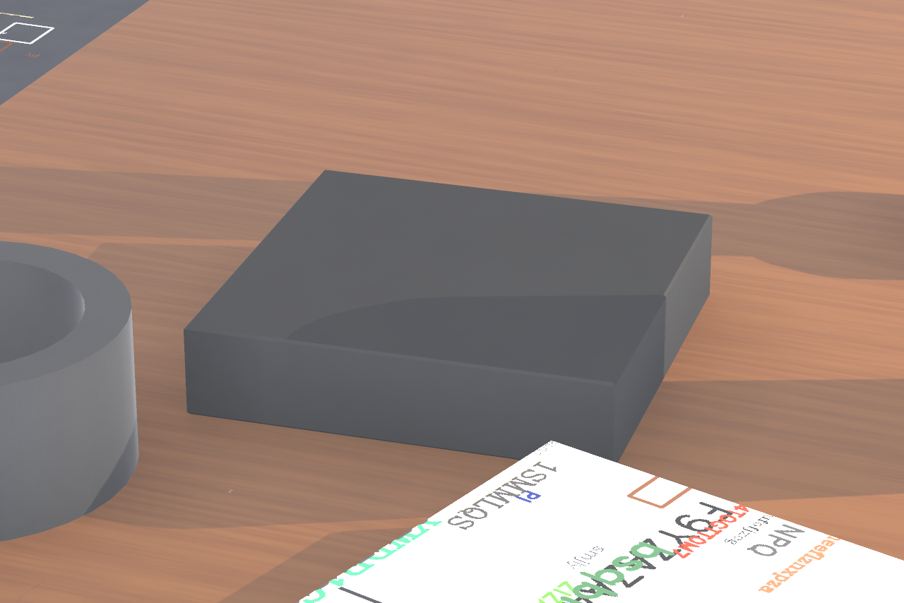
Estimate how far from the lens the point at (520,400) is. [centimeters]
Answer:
91.5
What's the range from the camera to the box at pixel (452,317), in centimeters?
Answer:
94.4
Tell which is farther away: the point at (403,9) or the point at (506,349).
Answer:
point at (403,9)
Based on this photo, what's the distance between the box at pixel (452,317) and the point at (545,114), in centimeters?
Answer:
24.4
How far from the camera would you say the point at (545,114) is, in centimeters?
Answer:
117.4
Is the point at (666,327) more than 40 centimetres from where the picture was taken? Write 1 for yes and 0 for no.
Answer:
1
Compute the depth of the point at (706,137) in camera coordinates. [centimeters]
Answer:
115.3
